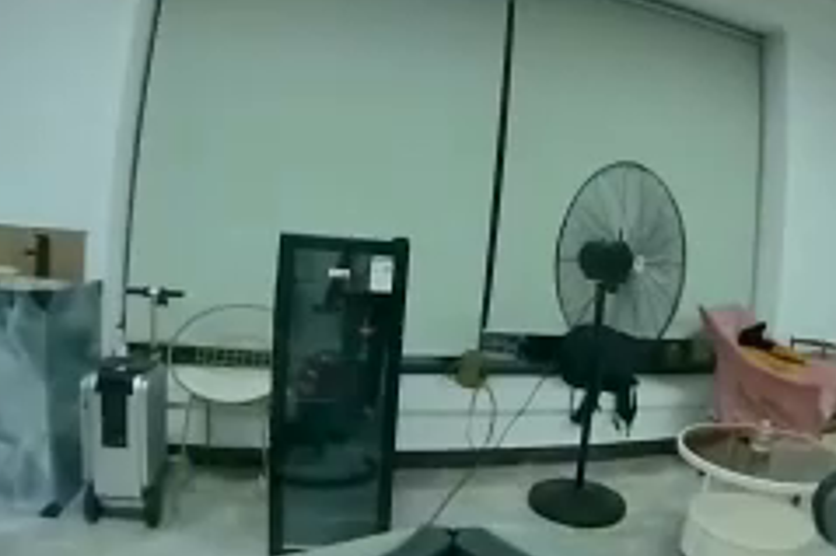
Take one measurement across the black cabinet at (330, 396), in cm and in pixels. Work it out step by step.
Real size ~ 38.0 cm
Endpoints: (271, 392), (397, 401)
Size in the image = sqrt((397 - 271)**2 + (401 - 392)**2) = 126 px
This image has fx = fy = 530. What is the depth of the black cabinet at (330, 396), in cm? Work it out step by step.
Distance = focal length * real size / size in the image = 530 * 38.0 / 126 = 159.8 cm
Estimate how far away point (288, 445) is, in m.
1.523
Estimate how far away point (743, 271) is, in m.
3.100
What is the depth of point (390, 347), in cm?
157.2
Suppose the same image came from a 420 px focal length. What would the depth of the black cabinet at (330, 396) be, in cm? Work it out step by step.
Distance = focal length * real size / size in the image = 420 * 38.0 / 126 = 126.7 cm
